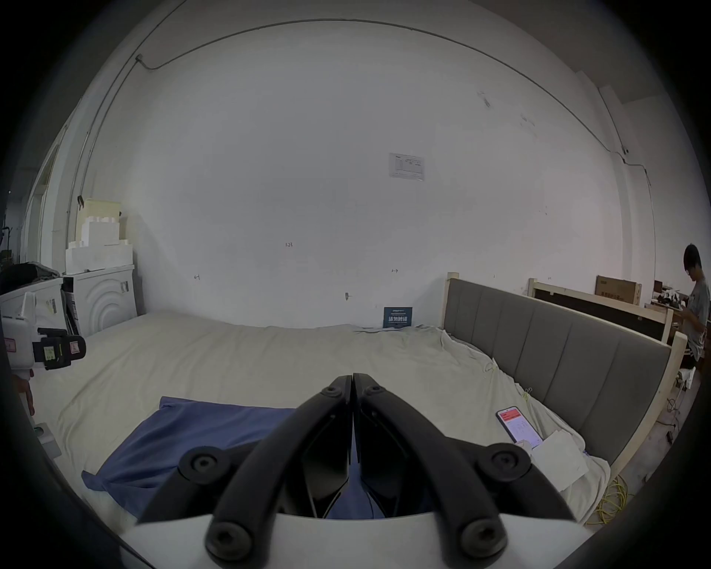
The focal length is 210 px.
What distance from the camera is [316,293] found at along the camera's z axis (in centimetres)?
117.7

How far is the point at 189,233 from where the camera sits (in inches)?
41.70

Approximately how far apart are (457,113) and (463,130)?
15.5 cm

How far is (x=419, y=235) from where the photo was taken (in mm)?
1175

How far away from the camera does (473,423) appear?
411mm

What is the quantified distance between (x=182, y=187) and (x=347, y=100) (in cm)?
123.2

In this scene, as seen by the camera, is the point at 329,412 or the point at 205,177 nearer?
the point at 329,412

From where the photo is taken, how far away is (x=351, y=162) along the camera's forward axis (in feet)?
3.550

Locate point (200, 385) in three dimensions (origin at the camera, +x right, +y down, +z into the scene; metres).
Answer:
(-0.486, 0.315, 0.493)

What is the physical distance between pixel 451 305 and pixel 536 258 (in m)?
0.986

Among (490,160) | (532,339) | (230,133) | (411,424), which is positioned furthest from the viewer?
(490,160)

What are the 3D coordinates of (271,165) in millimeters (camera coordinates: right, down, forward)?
(-496, -704, 1046)

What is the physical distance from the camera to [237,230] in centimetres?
108.9

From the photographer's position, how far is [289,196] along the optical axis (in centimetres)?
108.7

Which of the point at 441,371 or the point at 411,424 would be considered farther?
the point at 441,371

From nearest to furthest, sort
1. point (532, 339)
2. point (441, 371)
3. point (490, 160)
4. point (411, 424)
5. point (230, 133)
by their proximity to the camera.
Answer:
point (411, 424)
point (532, 339)
point (441, 371)
point (230, 133)
point (490, 160)

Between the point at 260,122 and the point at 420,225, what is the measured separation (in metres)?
1.211

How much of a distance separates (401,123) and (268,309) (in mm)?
1415

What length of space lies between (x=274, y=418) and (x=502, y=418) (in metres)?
0.604

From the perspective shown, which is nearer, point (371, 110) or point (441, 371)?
point (441, 371)

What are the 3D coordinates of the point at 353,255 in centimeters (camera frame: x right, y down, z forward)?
(-1.0, -16.8, 116.4)

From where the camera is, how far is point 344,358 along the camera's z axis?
794 mm

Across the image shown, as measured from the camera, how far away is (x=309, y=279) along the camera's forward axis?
3.815 feet
